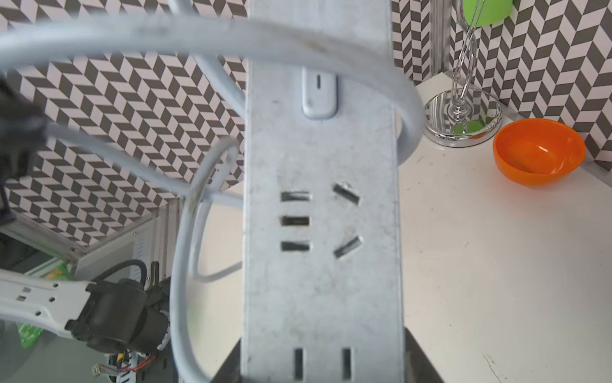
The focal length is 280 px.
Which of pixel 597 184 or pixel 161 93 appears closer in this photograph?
pixel 597 184

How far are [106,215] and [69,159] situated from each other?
160 mm

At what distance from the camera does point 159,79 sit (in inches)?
19.90

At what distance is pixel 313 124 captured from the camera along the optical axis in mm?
82

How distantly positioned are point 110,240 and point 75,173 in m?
0.18

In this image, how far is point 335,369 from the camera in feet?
0.26

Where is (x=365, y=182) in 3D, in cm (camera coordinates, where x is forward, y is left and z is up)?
(8.1, -1.7, 0.3)

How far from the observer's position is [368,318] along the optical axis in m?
0.08

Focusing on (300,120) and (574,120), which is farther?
(574,120)

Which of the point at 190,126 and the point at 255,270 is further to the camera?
the point at 190,126

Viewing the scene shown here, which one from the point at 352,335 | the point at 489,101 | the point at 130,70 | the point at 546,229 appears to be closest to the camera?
the point at 352,335

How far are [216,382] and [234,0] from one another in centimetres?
53.8

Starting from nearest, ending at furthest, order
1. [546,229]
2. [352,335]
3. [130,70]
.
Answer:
[352,335], [546,229], [130,70]

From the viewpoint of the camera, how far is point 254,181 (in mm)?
80

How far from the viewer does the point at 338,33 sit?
82 millimetres

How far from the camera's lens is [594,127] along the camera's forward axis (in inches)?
16.34

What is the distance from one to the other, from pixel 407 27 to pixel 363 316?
0.69 meters

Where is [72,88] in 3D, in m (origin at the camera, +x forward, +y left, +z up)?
(0.468, 0.412, 0.170)

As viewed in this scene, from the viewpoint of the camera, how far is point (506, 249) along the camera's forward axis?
41.7cm

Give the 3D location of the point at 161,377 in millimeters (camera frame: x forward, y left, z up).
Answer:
(428, 225, -268)

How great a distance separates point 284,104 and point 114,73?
0.54 metres

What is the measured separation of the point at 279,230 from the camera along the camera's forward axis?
3.15 inches
